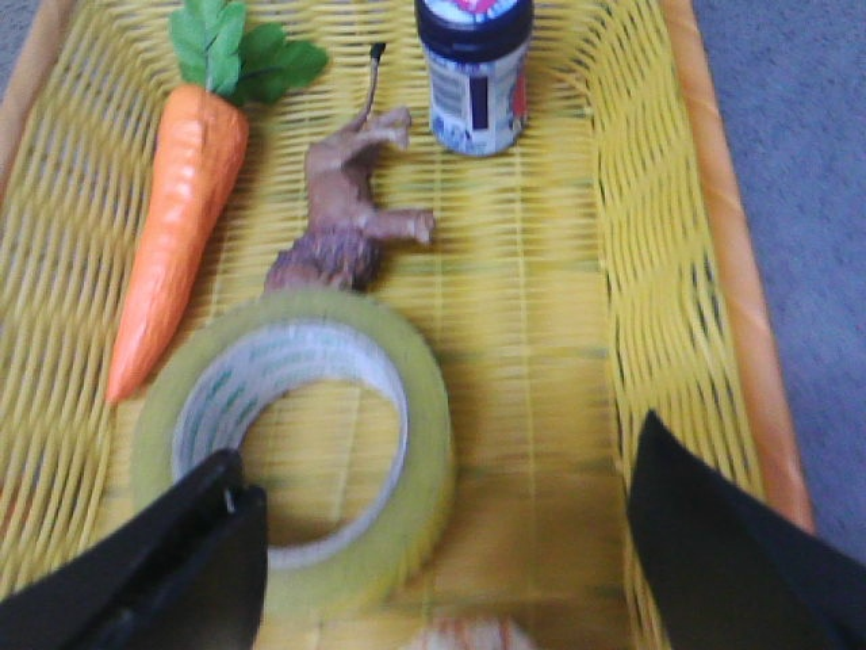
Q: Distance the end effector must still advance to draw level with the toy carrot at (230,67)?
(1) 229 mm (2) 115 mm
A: 1
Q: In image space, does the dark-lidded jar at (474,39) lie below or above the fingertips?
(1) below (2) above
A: 2
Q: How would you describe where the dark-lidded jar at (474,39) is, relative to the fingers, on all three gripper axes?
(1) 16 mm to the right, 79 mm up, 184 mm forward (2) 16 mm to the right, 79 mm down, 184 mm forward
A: 1
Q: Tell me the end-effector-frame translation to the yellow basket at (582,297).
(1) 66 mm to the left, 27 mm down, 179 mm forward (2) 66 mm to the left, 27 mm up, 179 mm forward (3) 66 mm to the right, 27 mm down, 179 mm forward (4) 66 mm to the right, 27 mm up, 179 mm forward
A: 3
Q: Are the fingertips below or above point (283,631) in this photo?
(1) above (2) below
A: 1
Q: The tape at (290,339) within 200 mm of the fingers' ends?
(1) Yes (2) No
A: 1
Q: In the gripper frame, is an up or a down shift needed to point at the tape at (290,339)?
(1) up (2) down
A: 2
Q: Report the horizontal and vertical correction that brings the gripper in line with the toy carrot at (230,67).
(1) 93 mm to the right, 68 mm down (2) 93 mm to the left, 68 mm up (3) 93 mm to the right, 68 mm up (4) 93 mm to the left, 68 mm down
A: 2
